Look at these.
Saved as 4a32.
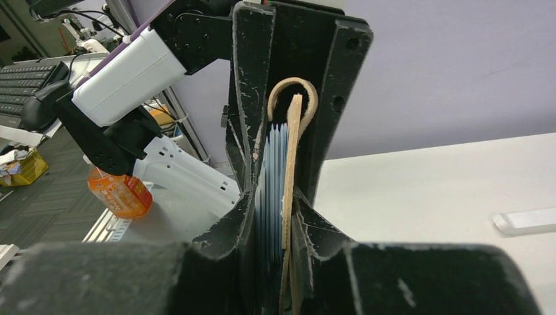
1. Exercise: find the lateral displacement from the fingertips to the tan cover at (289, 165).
Right by 0.007m
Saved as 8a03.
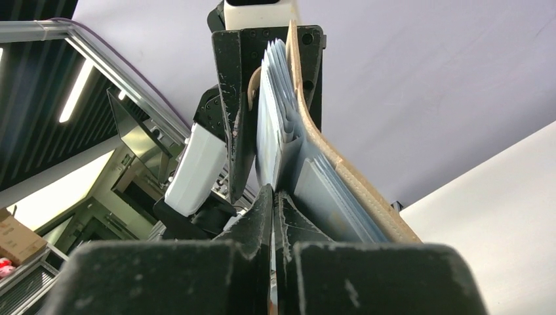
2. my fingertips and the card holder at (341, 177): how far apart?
0.055m
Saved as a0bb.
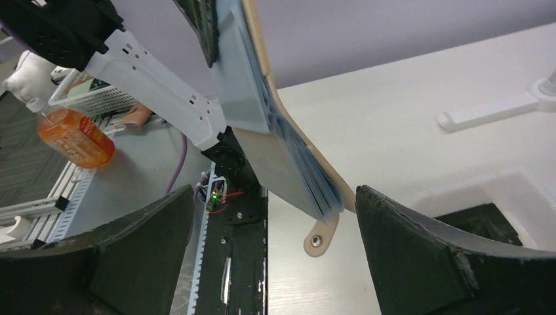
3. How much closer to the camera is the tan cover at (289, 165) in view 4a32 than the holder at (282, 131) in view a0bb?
0.026m
